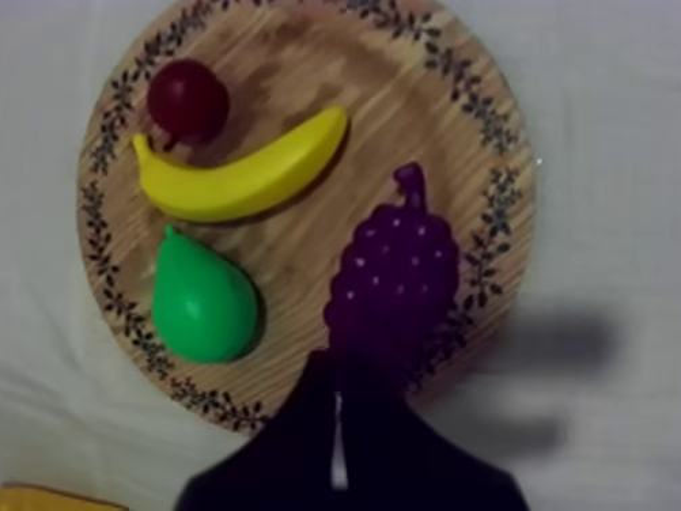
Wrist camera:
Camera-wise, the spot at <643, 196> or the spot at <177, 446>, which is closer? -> The spot at <643, 196>.
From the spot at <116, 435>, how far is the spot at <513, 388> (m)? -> About 0.318 m.
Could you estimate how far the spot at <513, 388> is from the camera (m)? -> About 0.310 m.
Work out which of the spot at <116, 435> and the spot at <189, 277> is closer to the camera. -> The spot at <189, 277>.
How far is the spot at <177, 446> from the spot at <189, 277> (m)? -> About 0.162 m.
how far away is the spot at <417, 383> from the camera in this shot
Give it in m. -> About 0.316 m.
